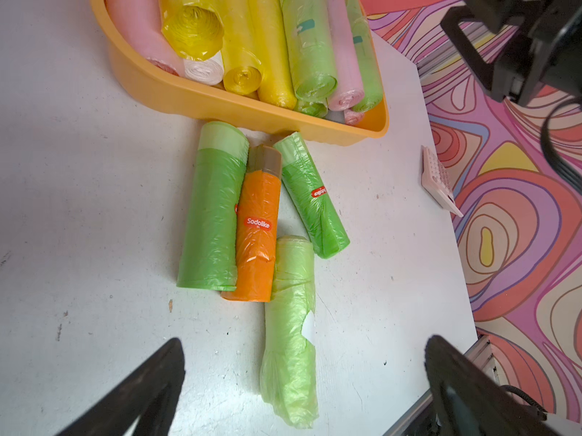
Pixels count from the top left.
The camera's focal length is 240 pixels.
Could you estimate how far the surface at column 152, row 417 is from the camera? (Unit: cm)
8.6 centimetres.
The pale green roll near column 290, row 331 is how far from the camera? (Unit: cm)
22.8 centimetres.
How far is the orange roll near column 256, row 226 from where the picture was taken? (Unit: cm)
23.4 centimetres.
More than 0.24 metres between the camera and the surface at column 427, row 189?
Yes.
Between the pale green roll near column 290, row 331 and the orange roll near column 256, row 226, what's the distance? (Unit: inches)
3.8 inches.
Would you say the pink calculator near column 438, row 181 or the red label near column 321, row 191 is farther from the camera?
The pink calculator.
